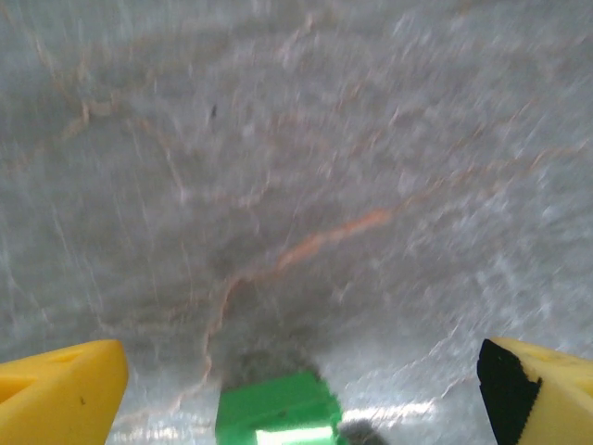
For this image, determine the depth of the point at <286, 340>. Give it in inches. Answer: 6.0in from the camera.
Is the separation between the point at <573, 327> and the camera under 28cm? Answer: Yep
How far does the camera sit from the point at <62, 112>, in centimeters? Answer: About 14.9cm from the camera.
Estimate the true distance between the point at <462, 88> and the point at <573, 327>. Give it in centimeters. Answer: Around 12.6cm.
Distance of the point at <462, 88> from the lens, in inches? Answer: Around 6.9in.
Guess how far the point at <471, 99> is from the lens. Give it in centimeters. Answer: I'd estimate 17.6cm.
